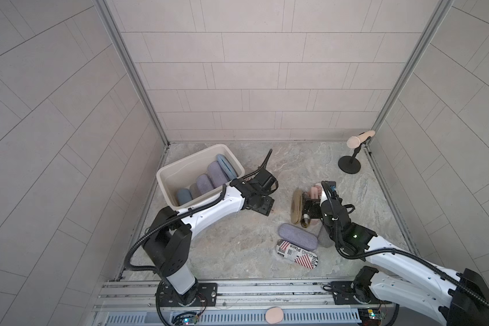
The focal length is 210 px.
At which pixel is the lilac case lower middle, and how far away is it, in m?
(204, 184), 0.952 m
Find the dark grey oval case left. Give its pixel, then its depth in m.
(194, 190), 0.973 m
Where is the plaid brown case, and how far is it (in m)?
(305, 219), 0.864 m
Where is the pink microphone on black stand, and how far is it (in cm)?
(348, 164), 110.4 cm
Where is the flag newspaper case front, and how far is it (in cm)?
(289, 251), 80.9 cm
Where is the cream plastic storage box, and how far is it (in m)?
(180, 174), 0.915 m
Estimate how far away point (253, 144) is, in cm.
121.9
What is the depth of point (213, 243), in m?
0.858
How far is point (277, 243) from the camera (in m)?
0.849
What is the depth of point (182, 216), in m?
0.460
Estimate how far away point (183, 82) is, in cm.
98.5
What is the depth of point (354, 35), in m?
0.839
